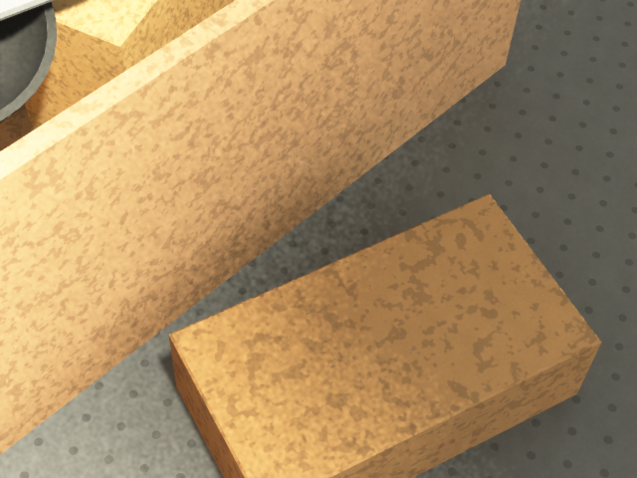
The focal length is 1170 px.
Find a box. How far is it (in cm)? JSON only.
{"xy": [386, 356], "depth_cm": 35.4}
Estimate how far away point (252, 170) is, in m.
0.374
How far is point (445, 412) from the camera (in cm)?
34.5
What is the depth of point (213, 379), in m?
0.348
